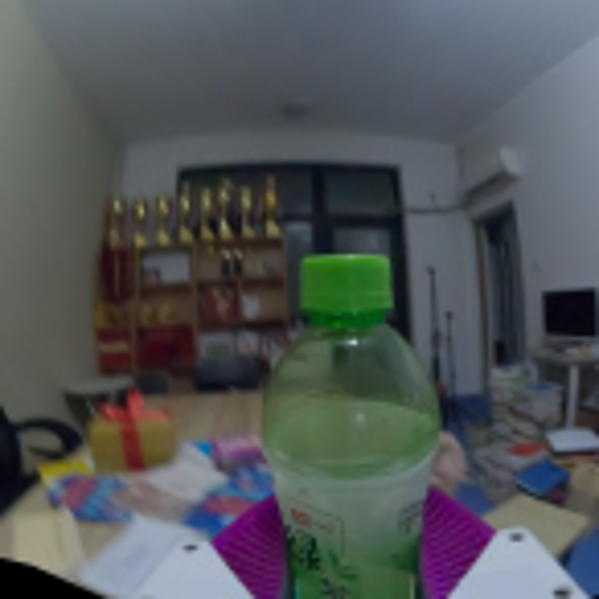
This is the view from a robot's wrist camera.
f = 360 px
depth reading for the monitor near 572,313 (feet): 6.4
the spot at pixel 449,305 vs the cluttered table near 116,502 farther: spot at pixel 449,305
estimated depth of the spot at pixel 400,80 (feet): 8.1
